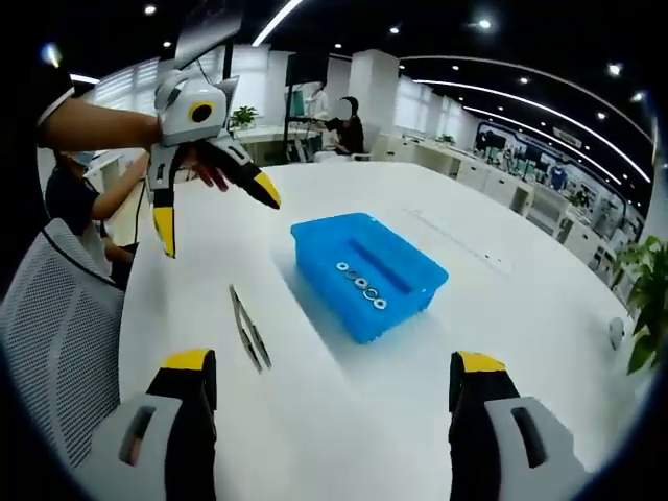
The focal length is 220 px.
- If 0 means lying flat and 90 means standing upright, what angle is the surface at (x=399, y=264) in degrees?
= 85
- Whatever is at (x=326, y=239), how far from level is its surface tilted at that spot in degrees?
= 83
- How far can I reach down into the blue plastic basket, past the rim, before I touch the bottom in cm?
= 4.8
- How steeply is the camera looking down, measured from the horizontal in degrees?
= 35
